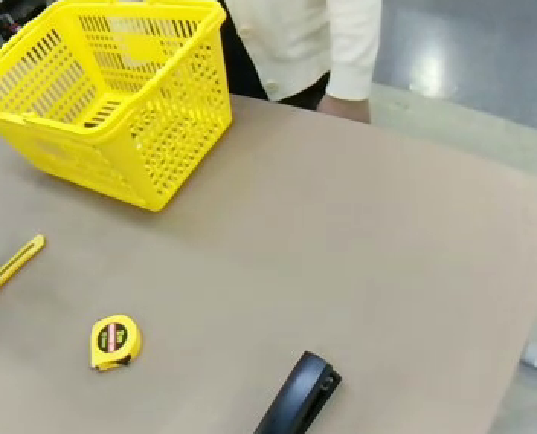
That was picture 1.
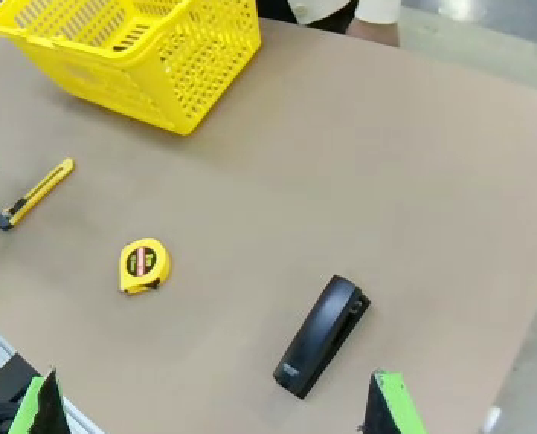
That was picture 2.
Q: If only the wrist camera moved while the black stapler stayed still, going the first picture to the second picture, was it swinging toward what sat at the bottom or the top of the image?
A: The bottom
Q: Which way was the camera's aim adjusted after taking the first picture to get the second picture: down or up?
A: Down
